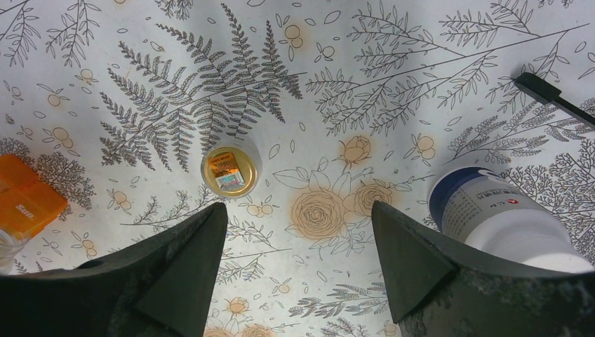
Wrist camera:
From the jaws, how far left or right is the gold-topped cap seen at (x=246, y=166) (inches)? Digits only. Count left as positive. 1.4
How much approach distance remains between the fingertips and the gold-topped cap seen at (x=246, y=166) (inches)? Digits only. 2.0
